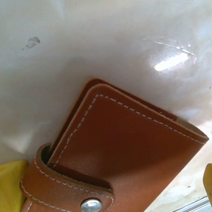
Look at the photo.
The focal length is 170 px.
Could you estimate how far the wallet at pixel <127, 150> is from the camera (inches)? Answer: 3.0 inches.
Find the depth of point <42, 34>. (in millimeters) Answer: 66 millimeters.
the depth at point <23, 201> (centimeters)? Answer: 9.0 centimeters.
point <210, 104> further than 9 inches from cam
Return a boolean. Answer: False
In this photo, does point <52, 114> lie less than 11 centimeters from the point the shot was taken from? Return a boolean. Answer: True
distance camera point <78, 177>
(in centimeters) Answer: 7.8 centimeters.
